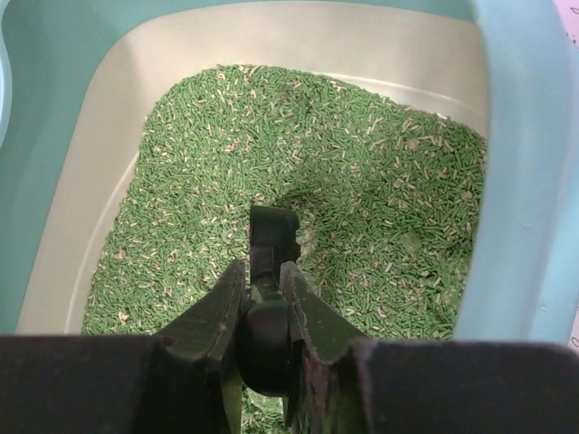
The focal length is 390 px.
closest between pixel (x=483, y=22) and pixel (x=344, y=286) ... Pixel (x=483, y=22).
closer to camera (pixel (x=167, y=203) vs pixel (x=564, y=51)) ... Pixel (x=564, y=51).
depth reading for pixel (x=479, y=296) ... 11.1 centimeters.
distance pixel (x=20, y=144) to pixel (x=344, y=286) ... 23.1 centimeters.
